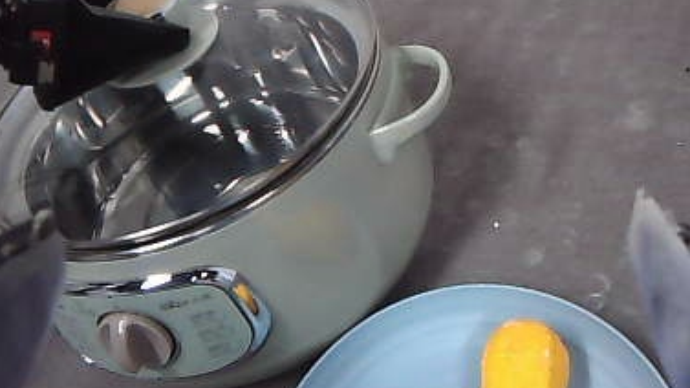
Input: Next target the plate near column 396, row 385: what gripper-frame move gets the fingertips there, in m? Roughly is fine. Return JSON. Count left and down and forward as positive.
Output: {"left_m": -0.02, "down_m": 0.24, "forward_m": 0.23}
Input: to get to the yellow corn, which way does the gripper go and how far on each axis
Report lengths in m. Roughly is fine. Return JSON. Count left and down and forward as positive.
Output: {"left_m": -0.08, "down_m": 0.19, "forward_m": 0.20}
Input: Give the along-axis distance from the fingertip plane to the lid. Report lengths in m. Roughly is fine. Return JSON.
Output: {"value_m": 0.37}
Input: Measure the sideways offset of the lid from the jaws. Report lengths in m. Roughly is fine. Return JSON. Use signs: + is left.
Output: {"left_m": 0.13}
